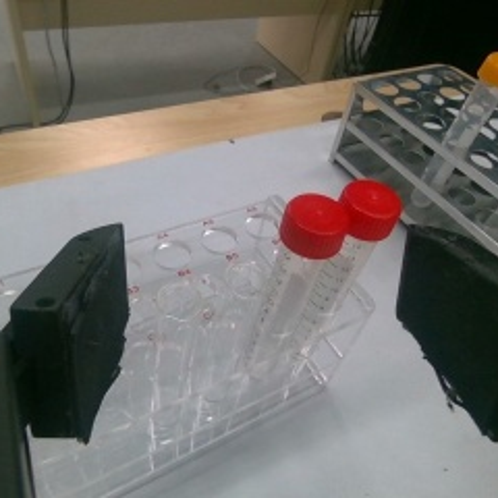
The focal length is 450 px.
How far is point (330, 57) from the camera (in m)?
1.771
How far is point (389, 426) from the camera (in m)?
0.231
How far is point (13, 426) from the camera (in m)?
0.052
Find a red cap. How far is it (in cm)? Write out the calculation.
Position in the image: (314, 227)
Edge pixels: (283, 215), (344, 236)
Size in the image = sqrt((344 - 283)^2 + (236 - 215)^2) = 65 px
Physical size ≈ 2.0 cm
Distance = focal length * physical size / size in the image = 450 * 2.0 / 65 = 13.8 cm
